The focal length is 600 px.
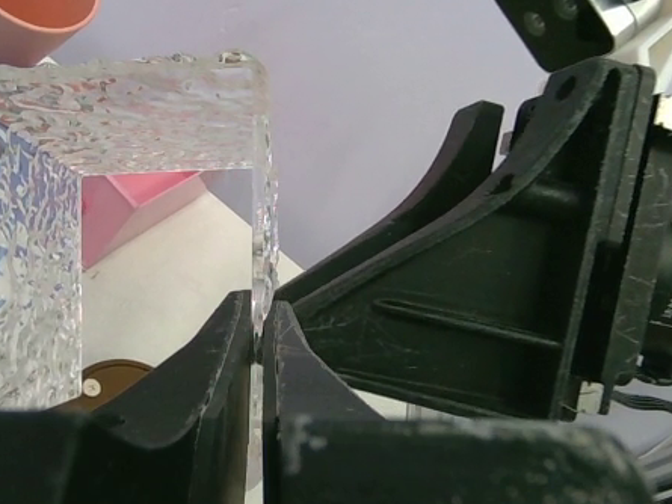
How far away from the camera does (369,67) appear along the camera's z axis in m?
0.539

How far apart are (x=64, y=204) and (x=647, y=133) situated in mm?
181

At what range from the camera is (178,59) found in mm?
134

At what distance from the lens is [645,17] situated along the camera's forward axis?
0.630 ft

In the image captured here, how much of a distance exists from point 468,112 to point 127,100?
127 millimetres

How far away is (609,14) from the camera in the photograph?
0.629 ft

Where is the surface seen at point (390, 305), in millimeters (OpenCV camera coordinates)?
(14, 14, 162)

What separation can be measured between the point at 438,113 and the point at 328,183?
0.128 meters

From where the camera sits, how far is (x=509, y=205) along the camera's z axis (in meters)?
0.165

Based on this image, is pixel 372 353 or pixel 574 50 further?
pixel 574 50

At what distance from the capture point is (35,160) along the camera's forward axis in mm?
177

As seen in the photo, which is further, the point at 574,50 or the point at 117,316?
the point at 117,316

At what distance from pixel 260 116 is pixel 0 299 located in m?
0.090

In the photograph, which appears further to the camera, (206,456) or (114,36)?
(114,36)

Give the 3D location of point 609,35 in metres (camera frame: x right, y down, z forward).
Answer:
(0.086, -0.069, 0.195)

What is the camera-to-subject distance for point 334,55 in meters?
0.537

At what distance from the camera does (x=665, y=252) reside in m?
0.181
